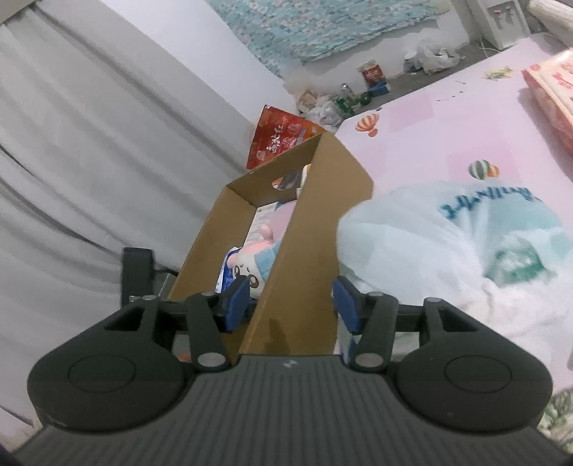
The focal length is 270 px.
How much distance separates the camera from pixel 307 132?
1.828 metres

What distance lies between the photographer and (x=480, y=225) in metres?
0.174

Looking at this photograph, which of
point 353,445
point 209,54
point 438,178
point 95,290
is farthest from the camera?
point 209,54

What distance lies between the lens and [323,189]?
361 mm

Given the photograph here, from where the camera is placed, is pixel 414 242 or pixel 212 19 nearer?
pixel 414 242

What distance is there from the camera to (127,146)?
124.6cm

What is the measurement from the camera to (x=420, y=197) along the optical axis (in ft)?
0.740

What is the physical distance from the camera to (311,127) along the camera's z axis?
72.25 inches

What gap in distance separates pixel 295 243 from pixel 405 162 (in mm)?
257

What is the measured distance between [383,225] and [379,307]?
0.145m

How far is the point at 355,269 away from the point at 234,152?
1.665m

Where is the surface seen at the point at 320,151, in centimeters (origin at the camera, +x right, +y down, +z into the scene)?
(4.1, -11.5, 37.4)

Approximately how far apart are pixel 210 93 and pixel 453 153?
69.70 inches

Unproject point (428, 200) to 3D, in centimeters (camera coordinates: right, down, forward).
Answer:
(12.3, -2.7, 21.8)

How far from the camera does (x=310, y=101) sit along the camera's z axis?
1.706m

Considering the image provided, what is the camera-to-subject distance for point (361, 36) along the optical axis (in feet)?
4.198

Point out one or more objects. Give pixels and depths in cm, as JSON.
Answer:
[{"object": "box", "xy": [297, 258], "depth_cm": 30.7}, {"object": "pale green plastic bag", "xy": [465, 251], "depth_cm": 16.6}, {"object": "pink balloon-patterned sheet", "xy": [447, 118], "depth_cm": 40.2}, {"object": "red packet", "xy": [282, 140], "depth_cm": 181.3}]

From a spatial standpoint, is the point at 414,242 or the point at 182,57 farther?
the point at 182,57
